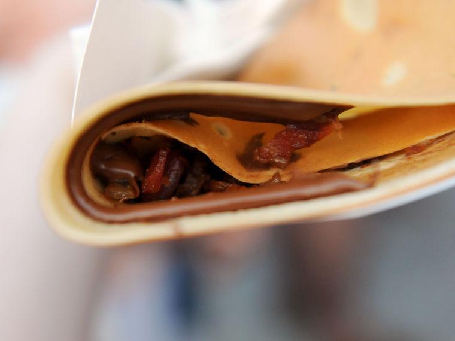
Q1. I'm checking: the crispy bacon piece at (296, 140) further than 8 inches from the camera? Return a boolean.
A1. false

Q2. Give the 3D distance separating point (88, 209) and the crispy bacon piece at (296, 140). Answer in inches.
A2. approximately 1.6 inches

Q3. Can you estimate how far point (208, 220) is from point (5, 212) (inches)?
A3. approximately 2.6 inches

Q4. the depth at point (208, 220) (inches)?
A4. approximately 3.5 inches

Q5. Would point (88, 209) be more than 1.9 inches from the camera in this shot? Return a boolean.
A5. true

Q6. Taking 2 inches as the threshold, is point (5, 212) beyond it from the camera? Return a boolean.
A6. true

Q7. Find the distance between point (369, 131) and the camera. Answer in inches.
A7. approximately 4.3 inches

